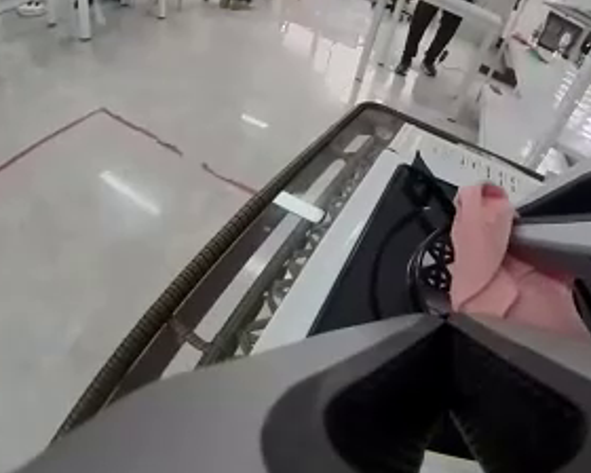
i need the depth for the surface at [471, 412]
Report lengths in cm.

8.9cm

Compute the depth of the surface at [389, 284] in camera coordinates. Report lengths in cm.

20.1cm

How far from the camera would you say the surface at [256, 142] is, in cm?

150.7cm

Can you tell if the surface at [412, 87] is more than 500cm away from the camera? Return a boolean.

false

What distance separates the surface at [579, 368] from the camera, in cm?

5.4cm

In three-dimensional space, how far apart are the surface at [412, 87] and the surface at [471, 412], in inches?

99.9in

